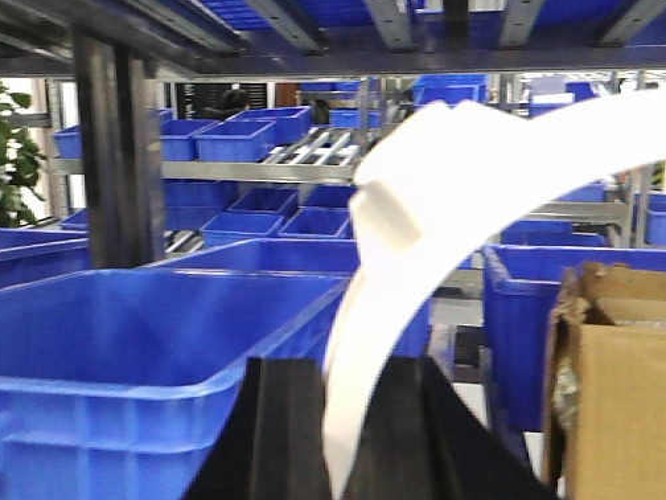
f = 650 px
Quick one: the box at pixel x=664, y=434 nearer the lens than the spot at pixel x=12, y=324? Yes.
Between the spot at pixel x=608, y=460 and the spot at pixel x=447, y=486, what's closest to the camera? The spot at pixel x=447, y=486.
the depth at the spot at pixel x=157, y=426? 32.7 centimeters.
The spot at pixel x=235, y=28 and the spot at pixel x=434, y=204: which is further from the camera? The spot at pixel x=235, y=28.
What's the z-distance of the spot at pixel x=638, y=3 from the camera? 76.7 centimeters.
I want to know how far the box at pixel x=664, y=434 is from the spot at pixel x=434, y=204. 35.0 centimeters.
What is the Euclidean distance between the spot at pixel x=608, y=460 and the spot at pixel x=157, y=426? 25.8 centimeters.
